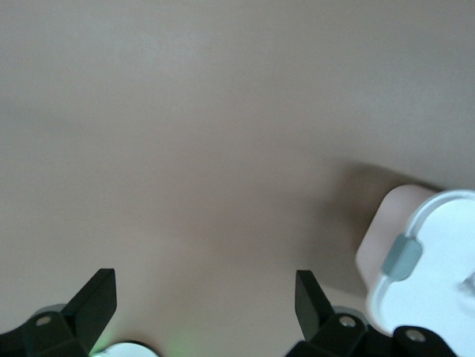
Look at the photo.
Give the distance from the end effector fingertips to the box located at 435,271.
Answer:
approximately 415 mm
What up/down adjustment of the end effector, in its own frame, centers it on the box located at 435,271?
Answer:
down 103 mm
